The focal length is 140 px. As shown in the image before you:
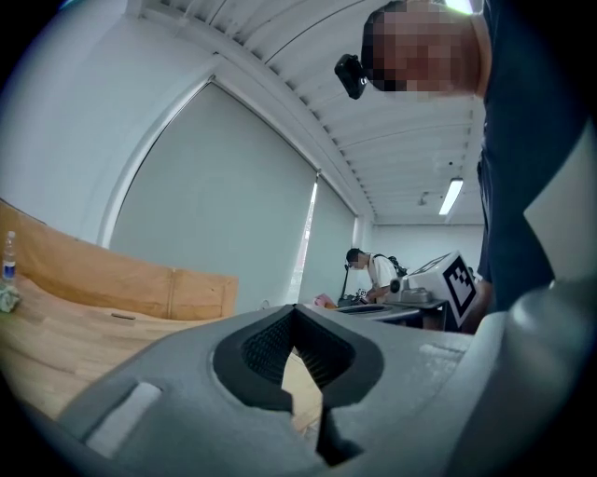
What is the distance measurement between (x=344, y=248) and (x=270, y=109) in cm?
271.0

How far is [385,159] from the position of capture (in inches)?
76.95

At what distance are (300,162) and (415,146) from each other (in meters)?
1.759

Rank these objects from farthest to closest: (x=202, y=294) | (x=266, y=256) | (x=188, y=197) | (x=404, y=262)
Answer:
(x=404, y=262) > (x=266, y=256) > (x=188, y=197) > (x=202, y=294)

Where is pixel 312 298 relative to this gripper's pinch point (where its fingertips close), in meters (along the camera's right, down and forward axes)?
(0.210, 0.876, 1.929)

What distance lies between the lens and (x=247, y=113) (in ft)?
3.764

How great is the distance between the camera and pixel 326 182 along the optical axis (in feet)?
7.584

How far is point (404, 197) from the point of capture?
269.1cm

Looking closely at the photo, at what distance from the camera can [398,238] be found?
3470mm

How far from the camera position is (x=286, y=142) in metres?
1.596

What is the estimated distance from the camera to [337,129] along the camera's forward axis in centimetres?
167.5

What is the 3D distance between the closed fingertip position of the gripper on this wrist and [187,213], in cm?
111.2

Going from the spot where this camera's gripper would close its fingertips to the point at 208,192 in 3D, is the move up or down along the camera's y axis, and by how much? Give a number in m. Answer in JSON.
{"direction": "up", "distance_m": 0.409}

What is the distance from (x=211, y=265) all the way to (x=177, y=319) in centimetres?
48.4

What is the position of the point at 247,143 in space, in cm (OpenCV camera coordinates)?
(-50.2, -93.8, 119.0)

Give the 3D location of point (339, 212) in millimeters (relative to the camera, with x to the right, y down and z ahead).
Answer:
(794, -493, 2682)

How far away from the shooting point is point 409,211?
3.179m

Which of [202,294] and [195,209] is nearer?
[202,294]

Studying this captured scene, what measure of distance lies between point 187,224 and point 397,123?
8.397ft

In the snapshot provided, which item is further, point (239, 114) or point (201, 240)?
point (239, 114)

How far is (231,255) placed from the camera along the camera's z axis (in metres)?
1.142

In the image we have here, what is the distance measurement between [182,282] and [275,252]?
0.984 metres

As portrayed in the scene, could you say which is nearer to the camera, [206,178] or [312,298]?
[206,178]

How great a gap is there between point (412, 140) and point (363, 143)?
74.1 cm

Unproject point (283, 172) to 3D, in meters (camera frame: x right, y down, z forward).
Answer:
(-0.184, -0.772, 1.572)

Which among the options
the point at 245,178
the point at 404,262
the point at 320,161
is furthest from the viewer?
the point at 404,262

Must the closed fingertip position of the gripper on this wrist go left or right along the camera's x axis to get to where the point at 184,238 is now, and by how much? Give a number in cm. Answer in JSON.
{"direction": "left", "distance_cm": 81.8}
